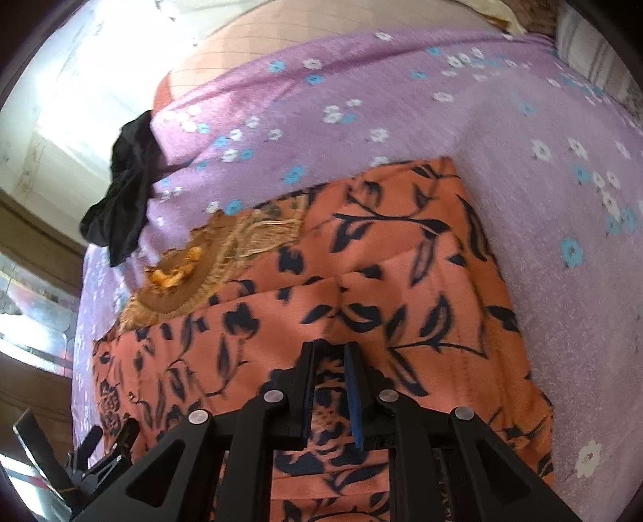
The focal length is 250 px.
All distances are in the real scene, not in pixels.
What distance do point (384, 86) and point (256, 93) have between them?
21.3cm

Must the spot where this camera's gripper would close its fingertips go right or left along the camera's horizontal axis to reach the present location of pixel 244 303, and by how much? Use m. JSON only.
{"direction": "left", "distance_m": 0.054}

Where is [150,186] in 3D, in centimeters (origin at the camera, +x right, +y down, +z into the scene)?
(-33.7, -18.7, 36.2)

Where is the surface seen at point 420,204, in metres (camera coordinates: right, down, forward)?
(0.058, -0.048, 0.138)

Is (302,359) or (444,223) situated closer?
(302,359)

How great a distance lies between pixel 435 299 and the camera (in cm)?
11.2

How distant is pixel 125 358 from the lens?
0.197m

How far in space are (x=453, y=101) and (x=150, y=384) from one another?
1.353 feet

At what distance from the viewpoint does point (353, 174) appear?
7.59 inches

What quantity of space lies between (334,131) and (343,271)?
17.4cm

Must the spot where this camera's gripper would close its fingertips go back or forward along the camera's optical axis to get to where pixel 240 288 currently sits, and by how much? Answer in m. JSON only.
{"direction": "forward", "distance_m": 0.044}

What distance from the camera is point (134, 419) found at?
167 mm

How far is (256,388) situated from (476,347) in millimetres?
122

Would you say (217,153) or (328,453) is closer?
(328,453)

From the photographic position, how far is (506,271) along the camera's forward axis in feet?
0.395

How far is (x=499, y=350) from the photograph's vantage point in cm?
8.8

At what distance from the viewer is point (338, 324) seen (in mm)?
134

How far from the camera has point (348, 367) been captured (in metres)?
0.102

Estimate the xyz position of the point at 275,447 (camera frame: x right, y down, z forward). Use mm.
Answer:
(-16, 53, 66)

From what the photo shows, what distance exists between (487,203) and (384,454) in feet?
0.547

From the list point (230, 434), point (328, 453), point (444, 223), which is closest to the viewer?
point (230, 434)

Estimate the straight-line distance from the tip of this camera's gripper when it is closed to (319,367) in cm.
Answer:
1.0

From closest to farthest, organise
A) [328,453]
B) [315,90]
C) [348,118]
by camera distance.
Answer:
1. [328,453]
2. [348,118]
3. [315,90]

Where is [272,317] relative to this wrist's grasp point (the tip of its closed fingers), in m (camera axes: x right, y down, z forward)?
(-0.033, -0.016, 0.017)

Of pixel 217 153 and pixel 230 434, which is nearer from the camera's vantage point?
pixel 230 434

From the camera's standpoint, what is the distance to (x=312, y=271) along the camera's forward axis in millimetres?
157

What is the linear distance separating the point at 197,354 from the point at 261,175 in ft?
0.635
